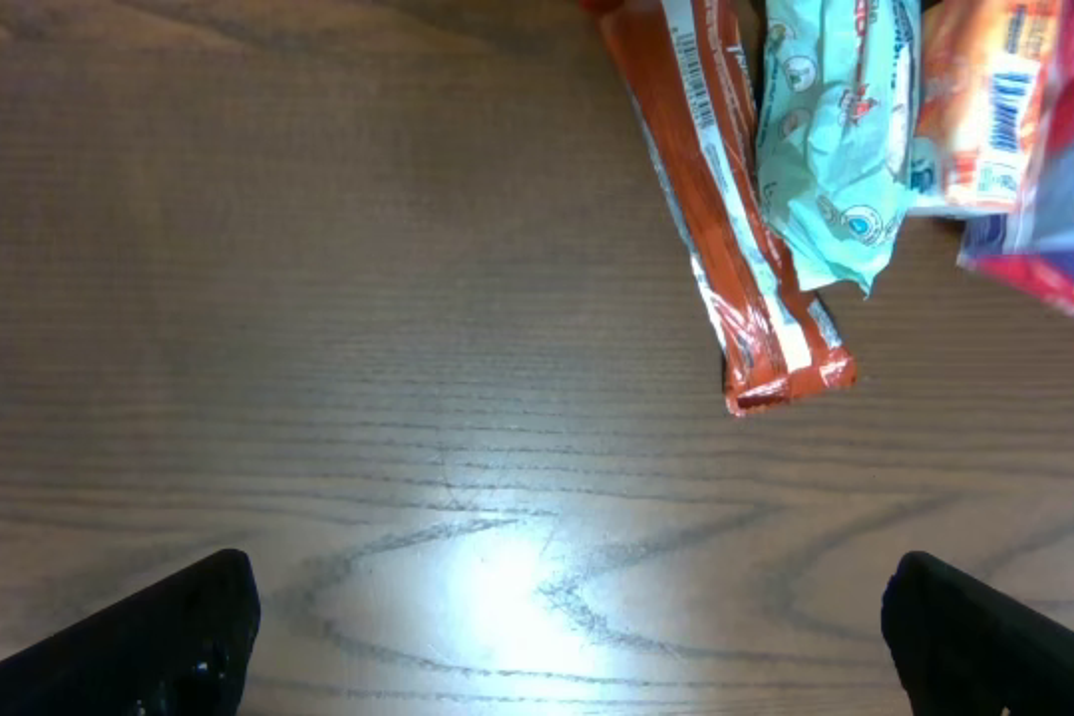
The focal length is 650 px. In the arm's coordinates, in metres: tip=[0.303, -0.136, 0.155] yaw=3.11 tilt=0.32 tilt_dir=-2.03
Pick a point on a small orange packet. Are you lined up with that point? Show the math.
Small orange packet: at (993, 100)
Spot straight below the gripper: (509, 374)
Gap right in the picture ≈ 0.150 m
Gap up in the picture ≈ 0.098 m
Picture right, in the arm's axes = (cos(yaw), sin(yaw)) = (cos(3.11), sin(3.11)) = (-1.000, 0.032)
Picture up, in the arm's axes = (-sin(yaw), cos(yaw)) = (-0.032, -1.000)
Move = gap right × picture right + gap up × picture up = 0.150 × (-1.000, 0.032) + 0.098 × (-0.032, -1.000) = (-0.153, -0.093) m
Target = tip + move = (0.303, -0.136) + (-0.153, -0.093) = (0.150, -0.229) m
Distance to move = √((-0.153)² + (-0.093)²) = 0.179 m
Lined up (within 0.02 m)? 0.179 ≥ 0.02, so no
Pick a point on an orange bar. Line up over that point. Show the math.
Orange bar: at (734, 219)
Spot straight below the gripper: (509, 374)
Gap right in the picture ≈ 0.078 m
Gap up in the picture ≈ 0.060 m
Picture right, in the arm's axes = (cos(yaw), sin(yaw)) = (cos(3.11), sin(3.11)) = (-1.000, 0.032)
Picture up, in the arm's axes = (-sin(yaw), cos(yaw)) = (-0.032, -1.000)
Move = gap right × picture right + gap up × picture up = 0.078 × (-1.000, 0.032) + 0.060 × (-0.032, -1.000) = (-0.080, -0.058) m
Target = tip + move = (0.303, -0.136) + (-0.080, -0.058) = (0.223, -0.194) m
Distance to move = √((-0.080)² + (-0.058)²) = 0.099 m
Already lined up (within 0.02 m)? 0.099 ≥ 0.02, so no
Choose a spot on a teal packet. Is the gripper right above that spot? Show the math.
Teal packet: at (832, 138)
Spot straight below the gripper: (509, 374)
Gap right in the picture ≈ 0.104 m
Gap up in the picture ≈ 0.086 m
Picture right, in the arm's axes = (cos(yaw), sin(yaw)) = (cos(3.11), sin(3.11)) = (-1.000, 0.032)
Picture up, in the arm's axes = (-sin(yaw), cos(yaw)) = (-0.032, -1.000)
Move = gap right × picture right + gap up × picture up = 0.104 × (-1.000, 0.032) + 0.086 × (-0.032, -1.000) = (-0.107, -0.083) m
Target = tip + move = (0.303, -0.136) + (-0.107, -0.083) = (0.196, -0.219) m
Distance to move = √((-0.107)² + (-0.083)²) = 0.135 m
Lined up (within 0.02 m)? 0.135 ≥ 0.02, so no
